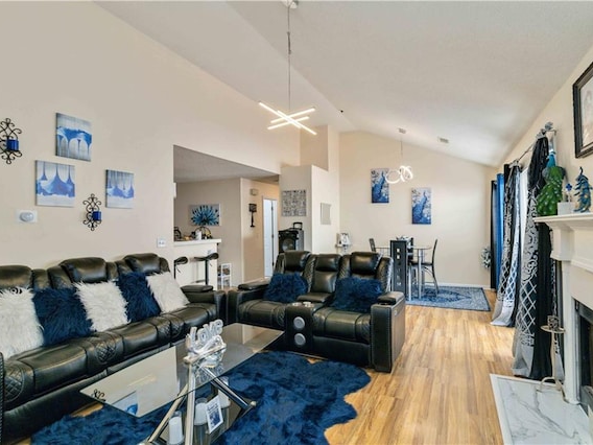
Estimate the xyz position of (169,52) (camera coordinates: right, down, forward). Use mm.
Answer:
(-1729, -2328, 4452)

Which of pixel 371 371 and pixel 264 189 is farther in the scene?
pixel 264 189

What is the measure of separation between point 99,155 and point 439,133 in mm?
5098

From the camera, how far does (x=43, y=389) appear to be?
7.38 feet

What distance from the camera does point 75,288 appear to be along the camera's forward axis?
2956 mm

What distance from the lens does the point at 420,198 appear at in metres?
7.46

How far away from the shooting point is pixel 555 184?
99.0 inches

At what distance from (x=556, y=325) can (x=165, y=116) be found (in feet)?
16.2

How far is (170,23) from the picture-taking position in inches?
150

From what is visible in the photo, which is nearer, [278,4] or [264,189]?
[278,4]

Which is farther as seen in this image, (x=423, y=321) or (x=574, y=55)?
(x=423, y=321)

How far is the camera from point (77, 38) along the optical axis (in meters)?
3.49

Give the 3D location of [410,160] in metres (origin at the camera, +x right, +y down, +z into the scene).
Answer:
(2.78, -1.50, 7.57)

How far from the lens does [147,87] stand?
4218 mm

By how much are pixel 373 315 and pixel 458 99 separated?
2689 millimetres

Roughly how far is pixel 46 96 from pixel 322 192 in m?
5.17

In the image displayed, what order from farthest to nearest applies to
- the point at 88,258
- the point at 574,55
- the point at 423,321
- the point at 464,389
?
the point at 423,321, the point at 88,258, the point at 464,389, the point at 574,55

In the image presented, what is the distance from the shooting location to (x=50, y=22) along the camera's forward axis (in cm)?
326

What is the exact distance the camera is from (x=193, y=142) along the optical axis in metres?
4.89

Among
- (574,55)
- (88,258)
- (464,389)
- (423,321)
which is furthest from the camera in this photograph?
(423,321)

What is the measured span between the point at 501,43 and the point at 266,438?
3.23 metres

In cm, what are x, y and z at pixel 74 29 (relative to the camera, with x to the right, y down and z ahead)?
(-232, -203, 346)

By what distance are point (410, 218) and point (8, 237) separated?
707 centimetres
